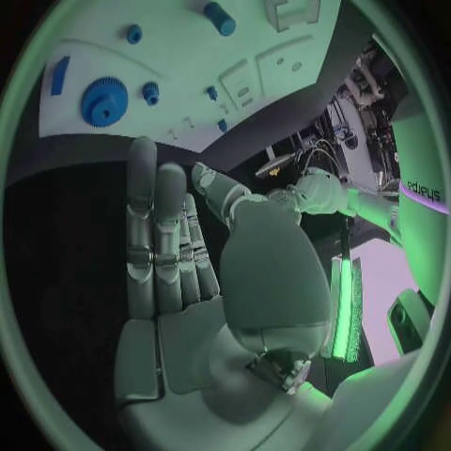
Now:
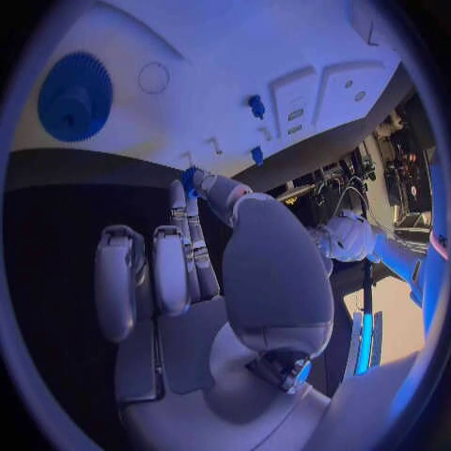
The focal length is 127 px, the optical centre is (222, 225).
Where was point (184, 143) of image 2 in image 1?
[168, 123]
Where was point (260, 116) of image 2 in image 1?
[214, 99]
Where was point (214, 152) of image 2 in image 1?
[189, 127]
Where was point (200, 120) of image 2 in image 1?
[178, 108]
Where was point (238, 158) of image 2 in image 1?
[208, 130]
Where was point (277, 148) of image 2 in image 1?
[239, 119]
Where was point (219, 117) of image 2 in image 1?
[189, 104]
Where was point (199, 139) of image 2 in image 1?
[178, 119]
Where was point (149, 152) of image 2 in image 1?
[146, 132]
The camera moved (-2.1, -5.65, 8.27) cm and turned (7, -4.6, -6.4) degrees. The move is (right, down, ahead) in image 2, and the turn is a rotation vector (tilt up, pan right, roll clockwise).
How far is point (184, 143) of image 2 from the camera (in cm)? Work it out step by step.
Match in image 1: (168, 123)
Lens distortion: too large to triangulate
Depth by eye ≈ 14.5 cm
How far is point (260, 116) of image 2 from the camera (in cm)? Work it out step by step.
Match in image 1: (214, 99)
Lens distortion: too large to triangulate
Depth by eye ≈ 11.3 cm
